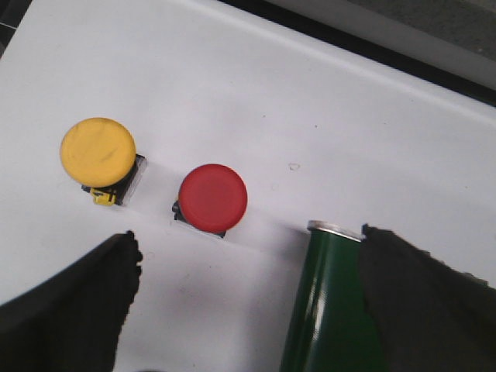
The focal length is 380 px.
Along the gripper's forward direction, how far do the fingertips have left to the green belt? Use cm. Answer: 7.9 cm
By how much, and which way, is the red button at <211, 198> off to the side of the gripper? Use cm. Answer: 1.9 cm left
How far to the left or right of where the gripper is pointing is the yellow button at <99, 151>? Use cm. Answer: 7.8 cm left
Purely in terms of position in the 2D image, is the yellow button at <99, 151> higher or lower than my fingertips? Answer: higher
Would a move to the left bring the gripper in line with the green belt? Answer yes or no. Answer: no
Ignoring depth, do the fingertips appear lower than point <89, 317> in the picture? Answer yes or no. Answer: no
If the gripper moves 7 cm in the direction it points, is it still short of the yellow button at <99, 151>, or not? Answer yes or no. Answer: yes
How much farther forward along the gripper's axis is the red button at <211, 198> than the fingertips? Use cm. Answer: 9.5 cm
